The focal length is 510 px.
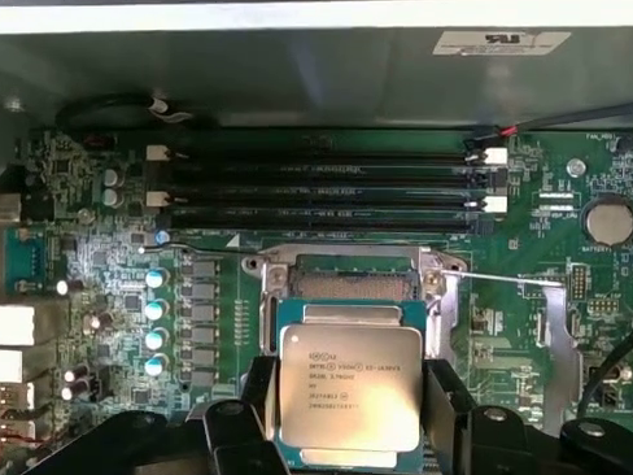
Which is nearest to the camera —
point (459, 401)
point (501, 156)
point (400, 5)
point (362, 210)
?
point (400, 5)

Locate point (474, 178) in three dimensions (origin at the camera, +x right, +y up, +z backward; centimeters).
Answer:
(6.9, 2.6, -22.5)

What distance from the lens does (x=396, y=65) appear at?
0.485 ft

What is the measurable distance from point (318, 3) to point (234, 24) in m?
0.015

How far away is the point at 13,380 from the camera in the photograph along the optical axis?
222 mm

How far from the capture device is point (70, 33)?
9.1 centimetres

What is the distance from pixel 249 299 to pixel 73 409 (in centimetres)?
10.3

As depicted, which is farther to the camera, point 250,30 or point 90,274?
point 90,274

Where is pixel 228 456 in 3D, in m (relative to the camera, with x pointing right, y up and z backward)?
(-0.015, -0.038, -0.087)

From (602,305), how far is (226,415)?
0.195 metres

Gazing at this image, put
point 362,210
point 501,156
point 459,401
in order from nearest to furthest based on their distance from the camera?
point 459,401 → point 501,156 → point 362,210

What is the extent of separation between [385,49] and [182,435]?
0.343 ft

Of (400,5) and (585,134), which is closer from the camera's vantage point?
(400,5)

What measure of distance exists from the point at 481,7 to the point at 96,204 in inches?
8.32

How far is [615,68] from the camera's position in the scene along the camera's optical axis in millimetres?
145

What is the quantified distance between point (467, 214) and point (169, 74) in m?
0.140

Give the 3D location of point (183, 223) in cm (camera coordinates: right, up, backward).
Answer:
(-6.3, 0.6, -24.0)

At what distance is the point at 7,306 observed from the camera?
0.723 feet

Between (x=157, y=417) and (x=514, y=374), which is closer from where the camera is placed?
(x=157, y=417)

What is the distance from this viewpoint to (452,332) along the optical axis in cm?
23.7

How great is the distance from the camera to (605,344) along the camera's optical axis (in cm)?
23.3

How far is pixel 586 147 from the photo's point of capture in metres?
0.231

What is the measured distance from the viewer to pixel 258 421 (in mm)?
105
